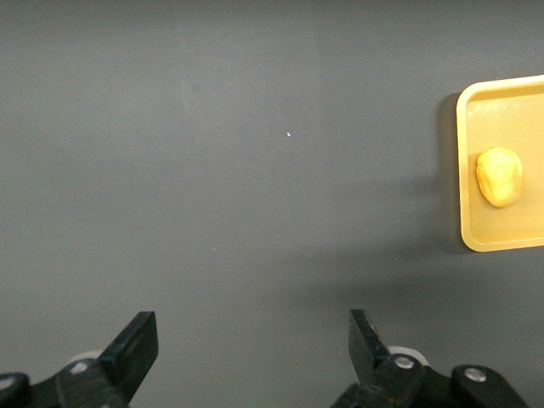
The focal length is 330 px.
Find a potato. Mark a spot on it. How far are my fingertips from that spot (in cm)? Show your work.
Where the fingertips would meet: pixel (253, 332), depth ≈ 16.4 cm
Potato: pixel (499, 176), depth ≈ 48.9 cm
Ahead = object depth - fingertip depth = 48.9 - 16.4 = 32.5 cm
Right of the fingertips ≈ 34.7 cm
Down from the fingertips ≈ -10.9 cm
Distance = √(ahead² + right² + down²) = √(32.5² + 34.7² + (-10.9)²) = 48.8 cm
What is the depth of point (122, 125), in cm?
53.3
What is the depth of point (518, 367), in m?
0.58
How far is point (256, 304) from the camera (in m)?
0.57
